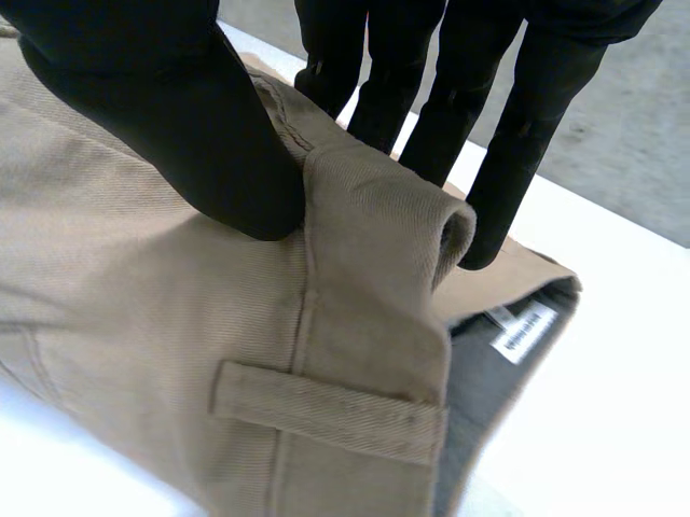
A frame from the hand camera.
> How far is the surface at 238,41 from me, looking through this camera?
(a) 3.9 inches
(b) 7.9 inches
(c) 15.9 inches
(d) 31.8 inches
d
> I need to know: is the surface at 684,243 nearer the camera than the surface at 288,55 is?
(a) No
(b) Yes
b
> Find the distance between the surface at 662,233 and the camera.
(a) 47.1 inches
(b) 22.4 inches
b
